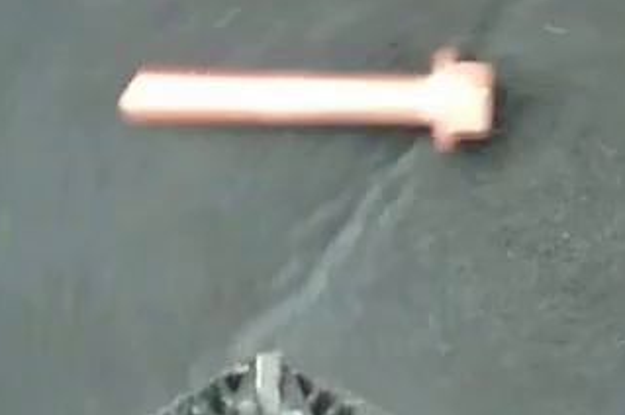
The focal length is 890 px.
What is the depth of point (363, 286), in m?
0.19
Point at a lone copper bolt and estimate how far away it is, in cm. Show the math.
Location: (298, 96)
Edge pixels: (118, 99), (494, 99)
Apparent size = 494 − 118 = 376 px
Physical size ≈ 7.4 cm
Depth = focal length × physical size ÷ apparent size = 890 × 7.4 ÷ 376 = 17.5 cm
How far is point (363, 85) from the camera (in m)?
0.17
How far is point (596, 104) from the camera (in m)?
0.17
